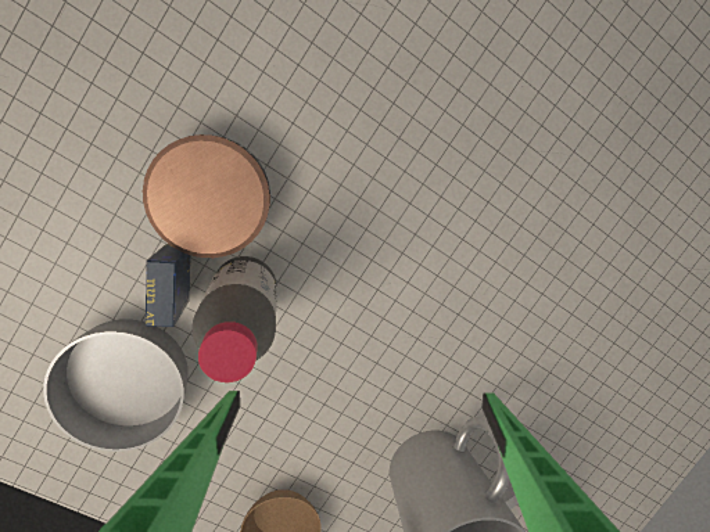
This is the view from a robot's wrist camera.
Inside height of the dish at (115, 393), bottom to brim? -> 1.1 inches
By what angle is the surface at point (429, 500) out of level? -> 88°
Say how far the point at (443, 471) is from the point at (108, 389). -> 10.7 inches
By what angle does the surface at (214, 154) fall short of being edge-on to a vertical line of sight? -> 90°
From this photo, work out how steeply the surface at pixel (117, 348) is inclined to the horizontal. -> 0°
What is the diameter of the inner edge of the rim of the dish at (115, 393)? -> 3.6 inches
